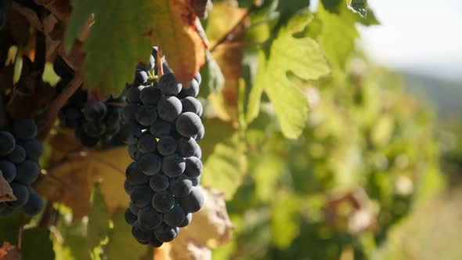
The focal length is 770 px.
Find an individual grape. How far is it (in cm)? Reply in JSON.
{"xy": [188, 124], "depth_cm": 44.4}
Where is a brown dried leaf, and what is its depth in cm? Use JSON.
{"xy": [84, 175], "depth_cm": 58.3}
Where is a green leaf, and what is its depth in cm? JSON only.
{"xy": [279, 81], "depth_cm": 58.2}
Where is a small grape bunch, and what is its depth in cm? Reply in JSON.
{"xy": [162, 155], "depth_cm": 44.8}
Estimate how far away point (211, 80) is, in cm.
56.2
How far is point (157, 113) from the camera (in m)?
0.449
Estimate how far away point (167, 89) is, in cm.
44.7
